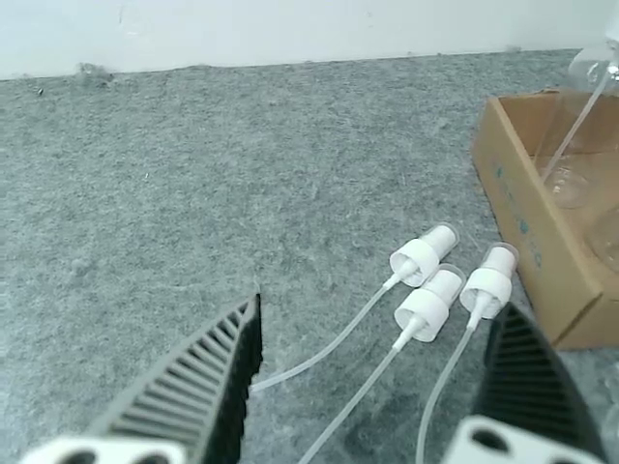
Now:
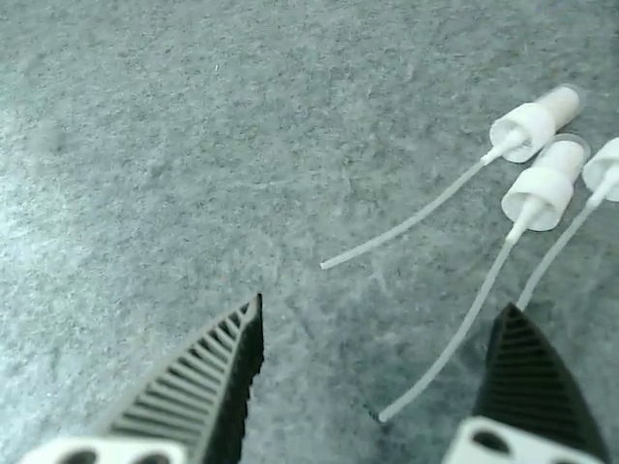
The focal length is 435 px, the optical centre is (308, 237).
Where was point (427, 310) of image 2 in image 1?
[320, 404]
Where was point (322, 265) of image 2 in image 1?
hidden
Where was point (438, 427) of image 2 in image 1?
out of view
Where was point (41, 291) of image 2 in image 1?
out of view
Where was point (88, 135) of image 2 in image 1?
[14, 232]
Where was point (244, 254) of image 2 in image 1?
[161, 353]
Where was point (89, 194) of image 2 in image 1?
[11, 291]
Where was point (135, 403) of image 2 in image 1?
on the gripper
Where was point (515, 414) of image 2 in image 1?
on the gripper
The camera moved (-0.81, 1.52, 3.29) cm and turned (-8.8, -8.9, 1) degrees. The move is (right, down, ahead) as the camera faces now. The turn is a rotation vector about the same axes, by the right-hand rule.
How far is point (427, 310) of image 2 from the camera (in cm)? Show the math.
Same point in image 1: (320, 404)
Lens distortion: small
Without the rotation = (320, 404) rotated by (8.8, 8.9, -1) degrees = (389, 332)
Shift in x = 389 - 427 = -38 px
Pixels from centre = 389 - 308 = 81 px
Depth = (focal length * move right - pixels from centre * move ahead) / shift = (435 * (-0.81) - 81 * 3.29) / (-38) = (-352.35 - 266.49) / (-38) = -618.84 / (-38) = 16.3 cm
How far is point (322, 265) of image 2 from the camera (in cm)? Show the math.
Same point in image 1: hidden, so can't triangulate
Estimated depth: about 17.5 cm
